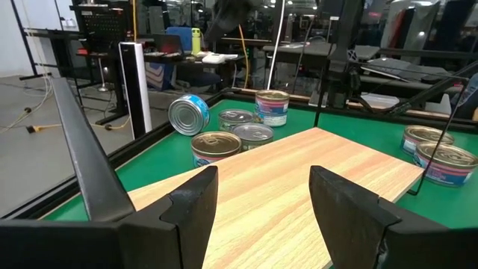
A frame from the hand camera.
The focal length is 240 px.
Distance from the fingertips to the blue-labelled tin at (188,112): 418 mm.
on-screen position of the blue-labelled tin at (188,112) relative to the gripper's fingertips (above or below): Above.
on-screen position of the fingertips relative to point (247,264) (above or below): Above.
